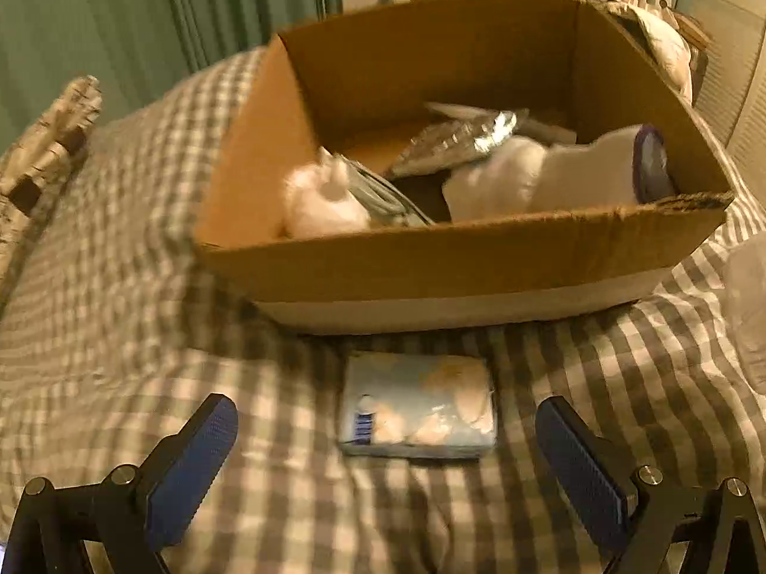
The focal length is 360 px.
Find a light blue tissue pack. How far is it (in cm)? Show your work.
Position in the image: (404, 406)
Endpoints: (341, 403), (494, 409)
Span in pixels = sqrt((494 - 341)^2 + (409 - 403)^2) = 153 px
Physical span ≈ 7.3 cm
Distance from the camera = focal length * physical span / span in pixels = 360 * 7.3 / 153 = 17.2 cm
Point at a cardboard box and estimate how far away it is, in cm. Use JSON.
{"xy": [348, 84], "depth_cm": 23.7}
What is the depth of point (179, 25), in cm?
133.3
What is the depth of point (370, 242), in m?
0.110
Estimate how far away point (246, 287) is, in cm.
13.8
